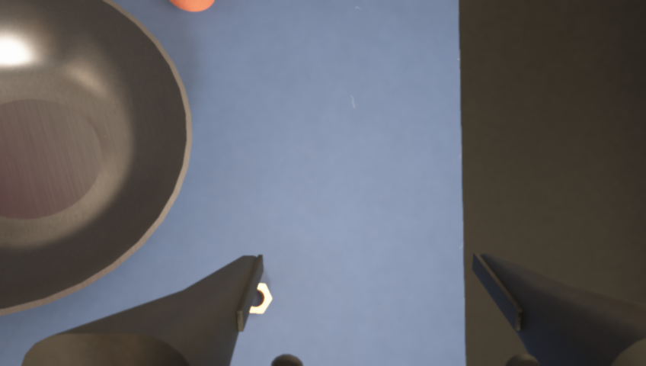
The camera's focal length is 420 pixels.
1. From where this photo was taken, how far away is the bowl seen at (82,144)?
roughly 0.282 m
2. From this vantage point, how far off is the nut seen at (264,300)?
roughly 0.289 m
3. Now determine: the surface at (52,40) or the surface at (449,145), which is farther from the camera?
the surface at (449,145)
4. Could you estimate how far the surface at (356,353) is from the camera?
roughly 0.310 m
